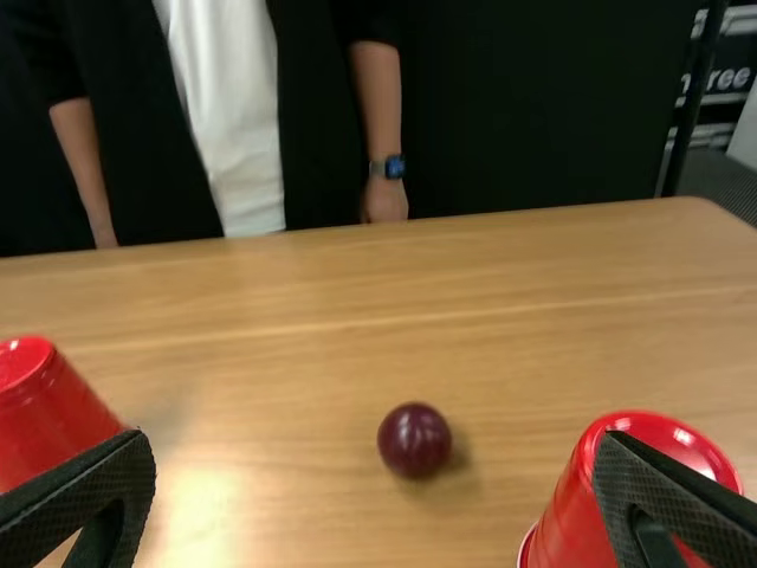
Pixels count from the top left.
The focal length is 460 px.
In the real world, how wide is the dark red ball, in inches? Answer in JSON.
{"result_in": 2.0}
